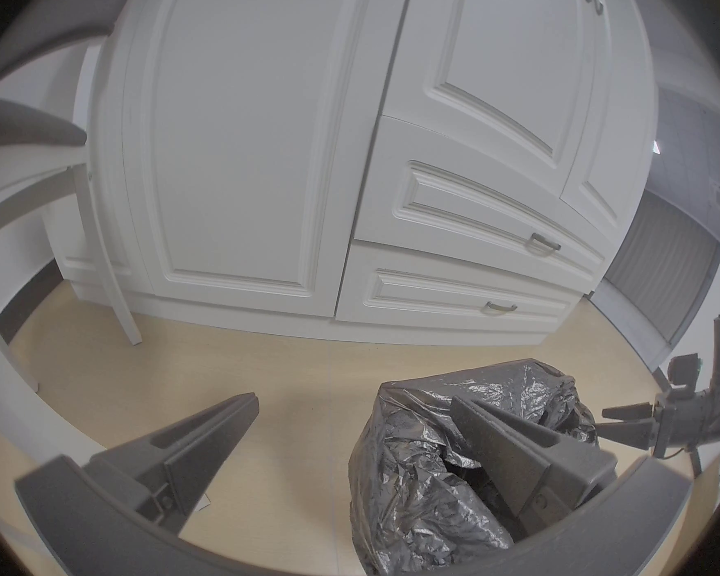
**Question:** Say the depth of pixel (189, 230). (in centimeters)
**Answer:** 28.5cm.

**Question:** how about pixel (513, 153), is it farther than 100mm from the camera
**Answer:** Yep.

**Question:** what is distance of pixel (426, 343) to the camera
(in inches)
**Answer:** 21.2in.

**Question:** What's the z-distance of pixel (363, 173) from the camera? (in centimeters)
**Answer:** 27.9cm.

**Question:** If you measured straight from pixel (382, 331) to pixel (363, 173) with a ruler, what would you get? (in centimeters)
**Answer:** 33.8cm.

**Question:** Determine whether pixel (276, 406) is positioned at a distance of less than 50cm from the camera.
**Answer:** Yep.

